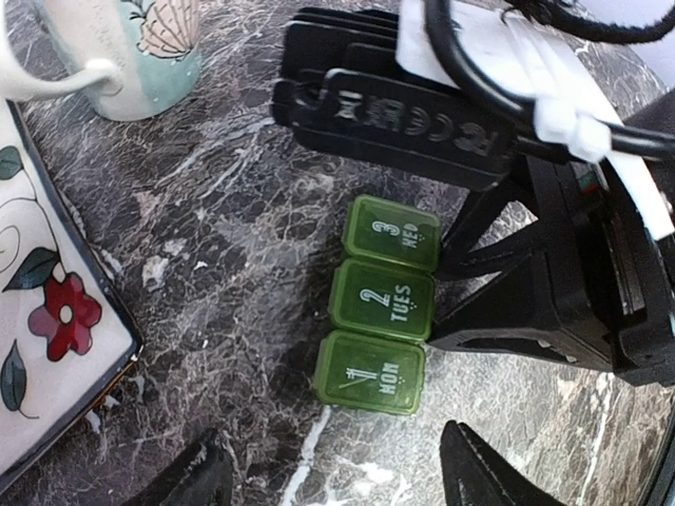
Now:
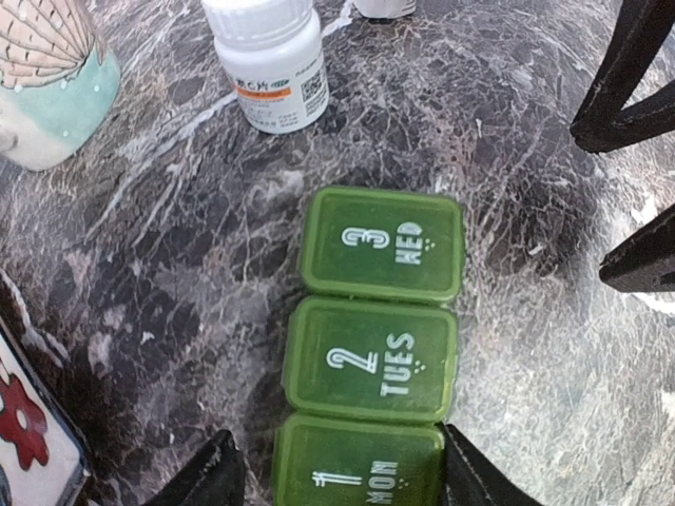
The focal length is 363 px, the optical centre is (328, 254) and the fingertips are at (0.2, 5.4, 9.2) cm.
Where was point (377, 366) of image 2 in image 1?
[389, 302]
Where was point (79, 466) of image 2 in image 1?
[129, 352]
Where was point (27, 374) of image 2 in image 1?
[94, 273]
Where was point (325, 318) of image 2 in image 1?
[359, 271]
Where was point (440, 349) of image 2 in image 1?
[424, 297]
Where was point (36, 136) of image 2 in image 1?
[134, 94]
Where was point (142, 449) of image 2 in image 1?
[176, 351]
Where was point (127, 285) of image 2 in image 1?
[190, 225]
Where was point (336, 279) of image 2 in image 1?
[367, 249]
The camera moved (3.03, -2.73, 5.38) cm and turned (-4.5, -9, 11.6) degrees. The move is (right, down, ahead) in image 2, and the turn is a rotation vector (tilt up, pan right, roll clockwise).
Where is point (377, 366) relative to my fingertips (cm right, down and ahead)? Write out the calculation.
Match in image 1: (389, 302)
Lens distortion: small
With the camera's turn undone = (389, 302) rotated by (4.5, 9, -11.6) degrees = (455, 255)
Parallax in y = 255 - 366 = -111 px
Pixels from centre = 255 - 254 = 1 px
Depth = (focal length * move down - pixels from centre * move ahead) / parallax = (363 * (-2.73) - 1 * 5.38) / (-111) = (-990.99 - 5.38) / (-111) = -996.37 / (-111) = 9.0 cm
Right of the camera = (x - centre x) * depth / focal length = (377 - 328) * 9.0 / 363 = 1.2 cm
Down from the camera = (y - centre y) * depth / focal length = (366 - 254) * 9.0 / 363 = 2.8 cm
From the fingertips = (right, down, depth) - fingertips = (1.2, 2.8, 9.0) - (0.2, 5.4, 9.2) = (1.0, -2.6, -0.2) cm
If I closed now, would that point be between the fingertips? no
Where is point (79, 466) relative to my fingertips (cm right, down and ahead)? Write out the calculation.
Match in image 1: (129, 352)
Lens distortion: too large to triangulate
Estimated depth ≈ 8.3 cm
Right of the camera ≈ -8.0 cm
Down from the camera ≈ 6.8 cm
From the fingertips = (right, down, depth) - fingertips = (-8.0, 6.8, 8.3) - (0.2, 5.4, 9.2) = (-8.2, 1.4, -0.9) cm
If I closed now, would that point be between the fingertips? no
